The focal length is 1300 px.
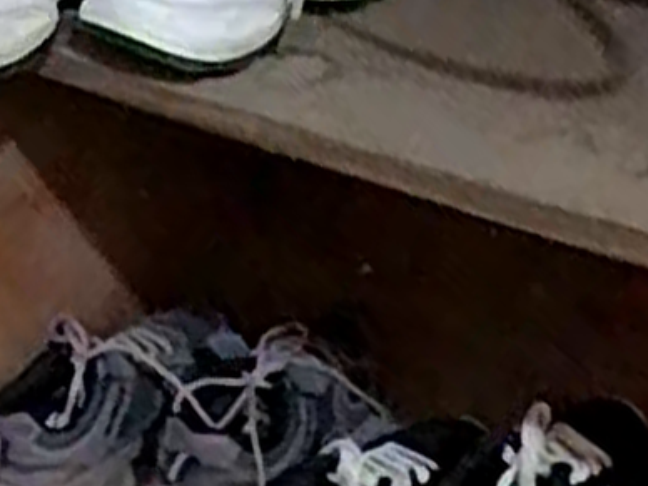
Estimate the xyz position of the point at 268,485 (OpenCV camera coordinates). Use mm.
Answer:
(-36, 157, 843)

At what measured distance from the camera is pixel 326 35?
2.362 ft

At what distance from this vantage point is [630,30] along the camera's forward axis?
74.9cm

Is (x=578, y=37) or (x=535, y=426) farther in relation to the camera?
(x=535, y=426)

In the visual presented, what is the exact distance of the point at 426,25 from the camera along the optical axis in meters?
0.745

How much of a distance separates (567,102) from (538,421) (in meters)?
0.259

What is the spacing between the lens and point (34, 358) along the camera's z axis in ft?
3.026

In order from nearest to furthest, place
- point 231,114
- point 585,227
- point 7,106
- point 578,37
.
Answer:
point 585,227, point 231,114, point 578,37, point 7,106

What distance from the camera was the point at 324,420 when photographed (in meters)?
0.920

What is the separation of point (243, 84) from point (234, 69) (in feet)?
0.033

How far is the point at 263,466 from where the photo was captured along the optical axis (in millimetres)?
853

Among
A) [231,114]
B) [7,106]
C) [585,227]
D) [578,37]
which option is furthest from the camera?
[7,106]

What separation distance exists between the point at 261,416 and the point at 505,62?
1.026 ft

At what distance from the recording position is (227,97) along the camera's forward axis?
698 mm

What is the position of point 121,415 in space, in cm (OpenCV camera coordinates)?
(-14.2, 12.1, 90.1)

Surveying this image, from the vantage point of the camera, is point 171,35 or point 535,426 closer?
point 171,35

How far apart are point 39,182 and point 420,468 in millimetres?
328

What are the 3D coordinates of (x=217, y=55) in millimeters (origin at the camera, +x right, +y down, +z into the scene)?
(-57, -100, 695)

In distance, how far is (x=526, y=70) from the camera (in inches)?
27.69

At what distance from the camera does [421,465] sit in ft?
2.900

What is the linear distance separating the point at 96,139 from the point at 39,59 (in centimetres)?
18.5

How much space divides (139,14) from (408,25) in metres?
0.158
